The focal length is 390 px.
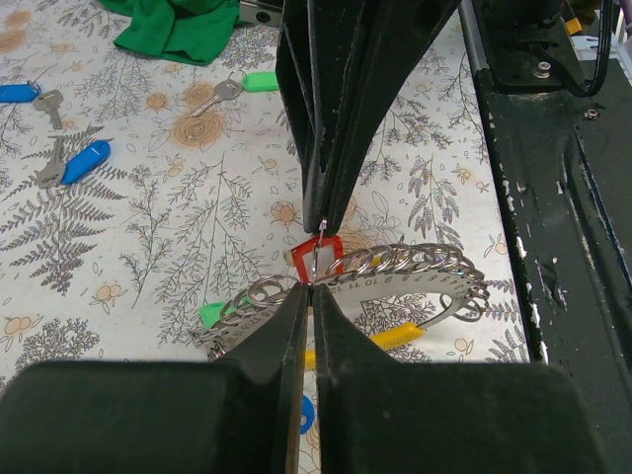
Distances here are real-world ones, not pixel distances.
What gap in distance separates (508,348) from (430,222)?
93mm

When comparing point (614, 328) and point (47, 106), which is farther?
point (47, 106)

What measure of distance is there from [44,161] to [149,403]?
14.27 inches

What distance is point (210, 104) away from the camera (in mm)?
334

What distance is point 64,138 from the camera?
12.81 inches

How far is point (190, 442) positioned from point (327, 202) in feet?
0.376

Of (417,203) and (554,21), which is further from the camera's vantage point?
(554,21)

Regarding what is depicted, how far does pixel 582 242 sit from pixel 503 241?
0.165 feet

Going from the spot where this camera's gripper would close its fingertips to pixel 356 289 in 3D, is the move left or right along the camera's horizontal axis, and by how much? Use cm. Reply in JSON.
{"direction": "right", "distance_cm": 2.0}

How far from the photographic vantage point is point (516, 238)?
25.4 cm

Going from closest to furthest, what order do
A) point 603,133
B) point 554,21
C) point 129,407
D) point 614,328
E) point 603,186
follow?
point 129,407, point 614,328, point 603,186, point 603,133, point 554,21

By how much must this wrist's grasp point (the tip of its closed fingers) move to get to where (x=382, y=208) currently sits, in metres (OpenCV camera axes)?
(0.049, -0.042, 0.123)

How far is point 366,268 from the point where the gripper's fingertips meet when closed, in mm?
25

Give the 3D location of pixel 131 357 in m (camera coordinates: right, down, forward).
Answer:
(-0.113, 0.071, 0.232)

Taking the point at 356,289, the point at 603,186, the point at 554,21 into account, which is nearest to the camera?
the point at 356,289

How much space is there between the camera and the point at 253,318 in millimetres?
160

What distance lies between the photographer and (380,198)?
10.89 inches

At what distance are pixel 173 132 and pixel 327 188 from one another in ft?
0.769

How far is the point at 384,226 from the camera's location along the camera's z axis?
0.265 metres

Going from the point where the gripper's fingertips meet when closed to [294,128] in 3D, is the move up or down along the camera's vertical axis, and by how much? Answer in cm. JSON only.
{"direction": "up", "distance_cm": 6.6}

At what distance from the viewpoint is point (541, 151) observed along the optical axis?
285 mm

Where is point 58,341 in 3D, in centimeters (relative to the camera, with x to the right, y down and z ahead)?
(-16.4, 6.3, 24.0)

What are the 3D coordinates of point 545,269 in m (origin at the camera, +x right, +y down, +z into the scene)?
(0.145, 0.017, 0.243)

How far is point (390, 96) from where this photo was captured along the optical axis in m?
0.121

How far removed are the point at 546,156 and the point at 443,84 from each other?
0.345ft

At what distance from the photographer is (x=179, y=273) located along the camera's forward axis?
0.847ft

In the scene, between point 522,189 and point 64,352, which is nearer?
point 64,352
